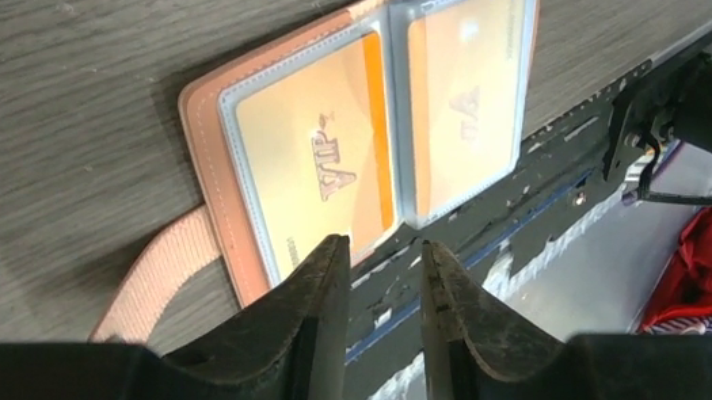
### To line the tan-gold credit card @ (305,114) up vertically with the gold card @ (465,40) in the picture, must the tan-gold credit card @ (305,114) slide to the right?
yes

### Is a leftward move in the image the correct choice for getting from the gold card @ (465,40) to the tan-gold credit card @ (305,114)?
yes

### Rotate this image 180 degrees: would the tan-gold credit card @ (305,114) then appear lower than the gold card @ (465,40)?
no

